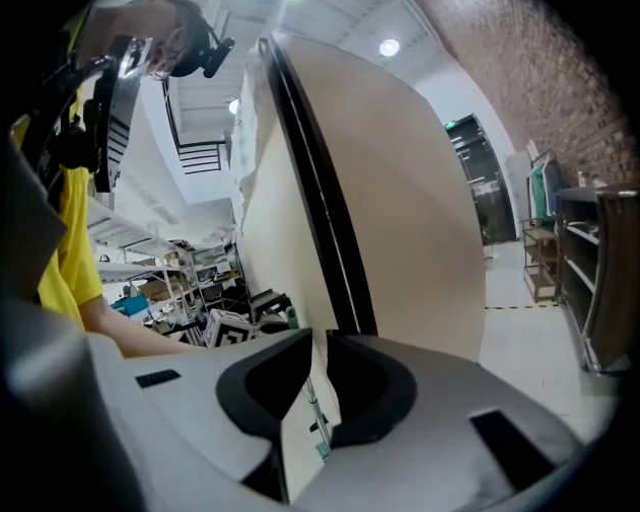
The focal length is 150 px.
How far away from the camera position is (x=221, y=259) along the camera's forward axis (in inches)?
125.42

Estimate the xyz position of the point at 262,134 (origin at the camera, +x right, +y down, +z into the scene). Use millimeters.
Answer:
(-128, -271, 276)

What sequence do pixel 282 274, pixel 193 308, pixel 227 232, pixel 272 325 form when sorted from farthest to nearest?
pixel 227 232
pixel 193 308
pixel 282 274
pixel 272 325

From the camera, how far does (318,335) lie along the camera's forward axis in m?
0.331

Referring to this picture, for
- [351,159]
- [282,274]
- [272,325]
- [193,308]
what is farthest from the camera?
[193,308]

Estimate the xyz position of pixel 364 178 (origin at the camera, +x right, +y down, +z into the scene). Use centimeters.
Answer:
(7.6, -13.1, 24.0)

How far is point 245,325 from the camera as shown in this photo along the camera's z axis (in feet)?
0.797

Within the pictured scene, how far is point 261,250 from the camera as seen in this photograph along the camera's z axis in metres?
0.627

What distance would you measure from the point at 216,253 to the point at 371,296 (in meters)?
3.803

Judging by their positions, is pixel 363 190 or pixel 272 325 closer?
pixel 363 190

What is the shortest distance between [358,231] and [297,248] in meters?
0.130

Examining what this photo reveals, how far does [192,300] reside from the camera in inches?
95.18

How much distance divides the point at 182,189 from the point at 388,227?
3130 millimetres

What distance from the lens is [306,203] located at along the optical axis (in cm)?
23.0

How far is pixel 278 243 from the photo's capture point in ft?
1.295

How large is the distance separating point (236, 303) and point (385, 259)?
292.3 centimetres

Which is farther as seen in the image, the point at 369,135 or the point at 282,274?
the point at 282,274

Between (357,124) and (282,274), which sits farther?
(282,274)

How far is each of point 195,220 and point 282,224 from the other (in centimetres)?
374.7

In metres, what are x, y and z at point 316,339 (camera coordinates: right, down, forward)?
(-0.007, 0.202, 0.346)

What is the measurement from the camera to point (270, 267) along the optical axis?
1.819 ft

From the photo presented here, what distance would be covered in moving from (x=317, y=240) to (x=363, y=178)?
132mm

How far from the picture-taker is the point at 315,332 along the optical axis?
1.120ft
